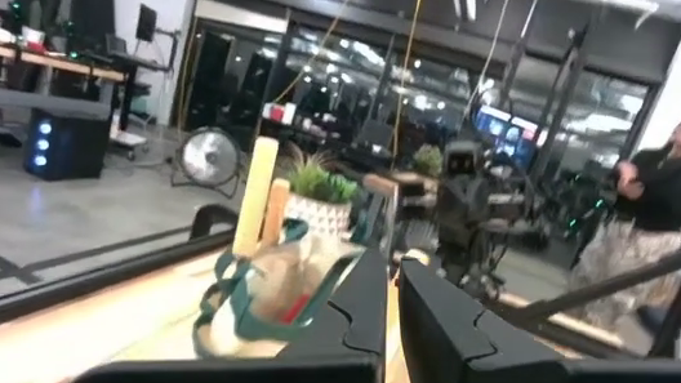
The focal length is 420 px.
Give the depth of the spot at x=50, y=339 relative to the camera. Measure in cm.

Roughly 38.1 cm.

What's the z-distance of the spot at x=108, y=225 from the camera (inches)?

I'd estimate 105.7 in.

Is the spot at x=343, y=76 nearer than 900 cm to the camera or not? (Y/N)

Y

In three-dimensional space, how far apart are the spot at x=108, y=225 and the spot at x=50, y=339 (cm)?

I'd say 259.6 cm.

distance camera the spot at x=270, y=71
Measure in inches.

The camera is 213.1 in from the spot at x=270, y=71.

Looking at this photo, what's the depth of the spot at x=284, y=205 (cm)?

The depth is 40.2 cm.

